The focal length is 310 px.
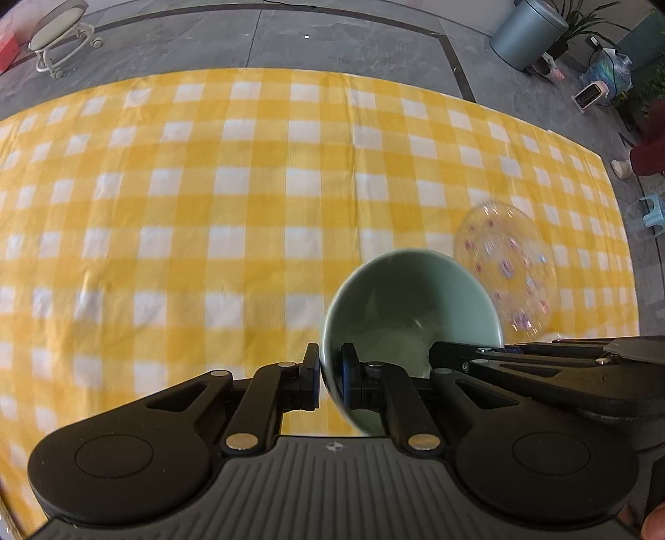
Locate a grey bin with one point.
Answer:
(528, 33)

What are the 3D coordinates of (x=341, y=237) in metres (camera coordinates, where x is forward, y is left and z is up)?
(0.261, -0.007, 0.033)

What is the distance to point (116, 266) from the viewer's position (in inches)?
8.59

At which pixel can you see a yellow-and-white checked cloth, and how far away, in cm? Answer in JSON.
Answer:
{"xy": [233, 216], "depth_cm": 24.7}

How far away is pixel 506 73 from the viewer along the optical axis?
101.1 cm

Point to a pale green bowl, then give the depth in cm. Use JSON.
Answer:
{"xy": [411, 307], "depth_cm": 17.8}

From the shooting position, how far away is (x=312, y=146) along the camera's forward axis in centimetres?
27.4

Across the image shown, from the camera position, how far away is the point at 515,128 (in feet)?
1.132

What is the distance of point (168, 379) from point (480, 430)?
228 millimetres

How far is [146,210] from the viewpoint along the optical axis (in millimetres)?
232

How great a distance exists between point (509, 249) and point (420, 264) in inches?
7.92

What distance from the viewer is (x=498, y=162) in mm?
320

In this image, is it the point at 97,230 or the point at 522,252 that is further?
the point at 522,252

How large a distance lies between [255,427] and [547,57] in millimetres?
1900

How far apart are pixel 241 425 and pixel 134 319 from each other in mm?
205

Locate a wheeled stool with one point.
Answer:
[62,37]

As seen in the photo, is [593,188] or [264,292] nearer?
[264,292]

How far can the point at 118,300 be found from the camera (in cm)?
21.4

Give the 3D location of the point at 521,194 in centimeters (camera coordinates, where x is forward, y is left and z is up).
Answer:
(31.8, -23.0, 10.1)

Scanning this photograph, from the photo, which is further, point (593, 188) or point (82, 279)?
point (593, 188)

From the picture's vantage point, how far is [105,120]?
23.8cm
